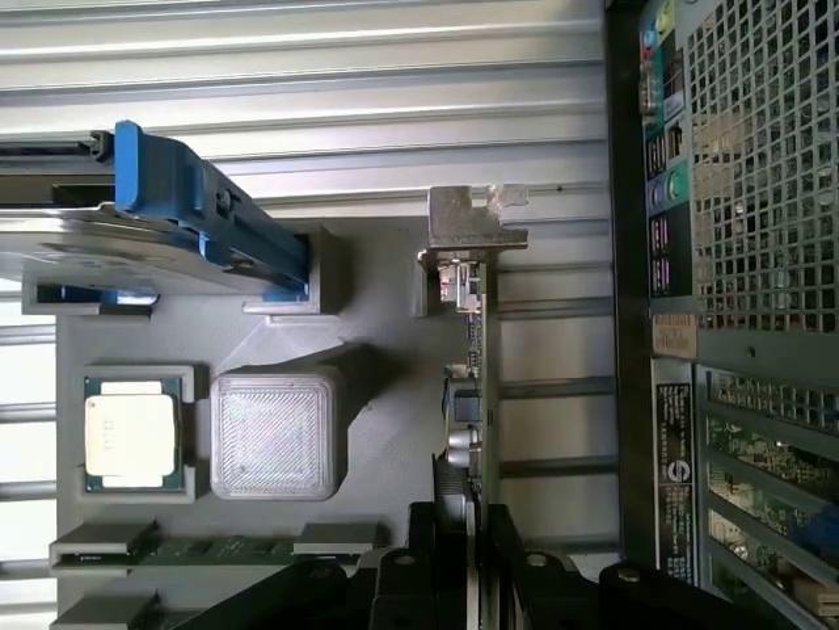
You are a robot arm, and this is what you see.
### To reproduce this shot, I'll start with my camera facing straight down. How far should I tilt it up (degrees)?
3

